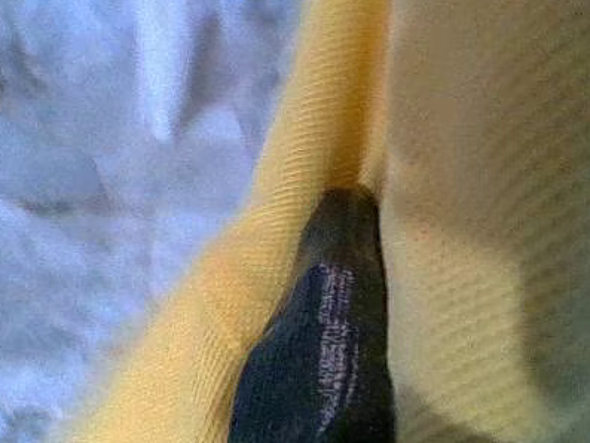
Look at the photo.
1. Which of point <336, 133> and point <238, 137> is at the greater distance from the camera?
My answer is point <238, 137>.
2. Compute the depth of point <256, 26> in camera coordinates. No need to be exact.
108 centimetres, roughly.
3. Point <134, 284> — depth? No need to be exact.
It's about 86 centimetres away.
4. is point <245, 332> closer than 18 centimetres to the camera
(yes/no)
Yes.
